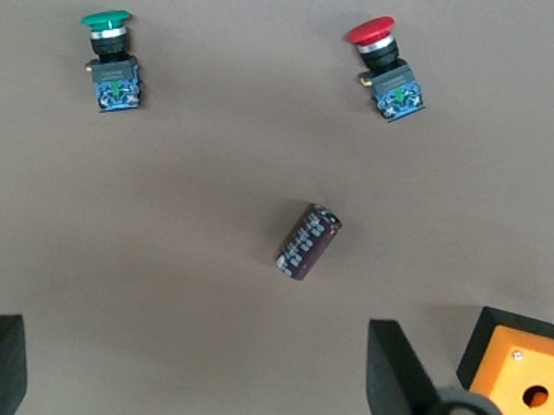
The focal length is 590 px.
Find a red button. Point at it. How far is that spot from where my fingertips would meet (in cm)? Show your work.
Where the fingertips would meet: at (202, 334), depth ~ 16.4 cm
Red button: at (373, 29), depth ~ 45.0 cm
Forward = object depth - fingertip depth = 45.0 - 16.4 = 28.6 cm
Right of the fingertips ~ 11.3 cm
Down from the fingertips ~ -13.1 cm
Distance = sqrt(forward**2 + right**2 + down**2) = sqrt(28.6**2 + 11.3**2 + (-13.1)**2) = 33.4 cm
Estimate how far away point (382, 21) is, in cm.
45.6
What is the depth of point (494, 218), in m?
0.512
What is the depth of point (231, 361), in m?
0.555
